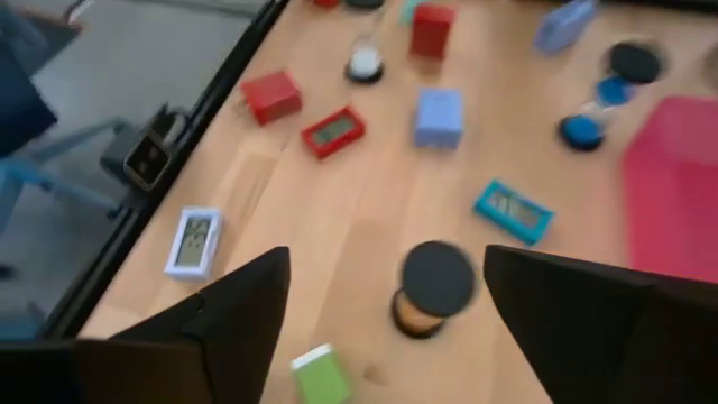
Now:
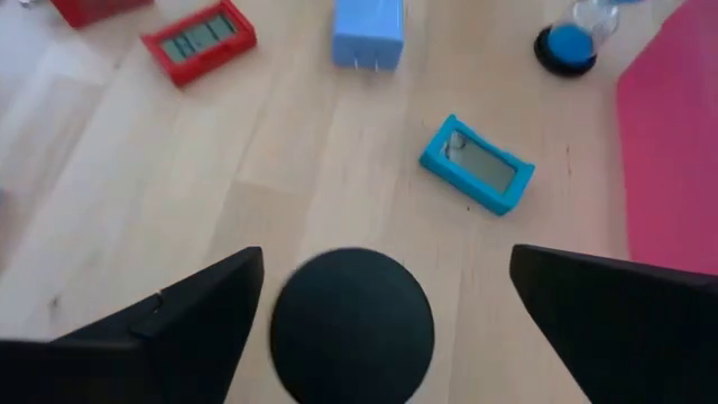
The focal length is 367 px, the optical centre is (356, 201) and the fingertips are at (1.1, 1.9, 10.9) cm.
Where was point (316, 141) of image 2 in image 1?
[405, 194]
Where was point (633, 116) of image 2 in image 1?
[631, 180]
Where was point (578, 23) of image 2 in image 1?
[586, 116]
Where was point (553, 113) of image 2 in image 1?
[571, 177]
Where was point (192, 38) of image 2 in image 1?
[328, 131]
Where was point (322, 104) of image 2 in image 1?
[408, 170]
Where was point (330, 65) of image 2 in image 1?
[413, 145]
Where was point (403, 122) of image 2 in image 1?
[462, 182]
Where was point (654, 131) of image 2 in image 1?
[643, 192]
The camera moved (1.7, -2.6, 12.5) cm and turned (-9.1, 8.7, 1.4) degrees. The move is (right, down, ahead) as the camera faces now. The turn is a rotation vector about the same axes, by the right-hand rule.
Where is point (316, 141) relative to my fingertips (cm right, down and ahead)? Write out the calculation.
In image 1: (405, 194)
Lens distortion: small
Corrected for the turn = (405, 194) rotated by (9.1, -8.7, -1.4) degrees = (348, 135)
Shift in x = 348 - 316 = 32 px
Pixels from centre = 348 - 356 = -8 px
Depth = (focal length · move right - pixels from centre · move ahead) / shift = (367 · 1.7 - (-8) · 12.5) / 32 = (623.9 - (-100)) / 32 = 723.9 / 32 = 22.6 cm
Right of the camera = (x - centre x) · depth / focal length = (316 - 356) · 22.6 / 367 = -2.5 cm
Down from the camera = (y - centre y) · depth / focal length = (141 - 201) · 22.6 / 367 = -3.7 cm
Offset = (right, down, depth) - fingertips = (-2.5, -3.7, 22.6) - (1.1, 1.9, 10.9) = (-3.6, -5.6, 11.7) cm
Is that point where the fingertips would close? no
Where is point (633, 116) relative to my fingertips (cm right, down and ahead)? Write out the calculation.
In image 1: (631, 180)
Lens distortion: small
Corrected for the turn = (631, 180) rotated by (9.1, -8.7, -1.4) degrees = (556, 120)
Shift in x = 556 - 633 = -77 px
Pixels from centre = 556 - 356 = 200 px
Depth = (focal length · move right - pixels from centre · move ahead) / shift = (367 · 1.7 - 200 · 12.5) / (-77) = (623.9 - 2500) / (-77) = -1876.1 / (-77) = 24.4 cm
Right of the camera ≈ 18.7 cm
Down from the camera ≈ -5.8 cm
Offset = (right, down, depth) - fingertips = (18.7, -5.8, 24.4) - (1.1, 1.9, 10.9) = (17.6, -7.7, 13.5) cm
Is that point where the fingertips would close? no
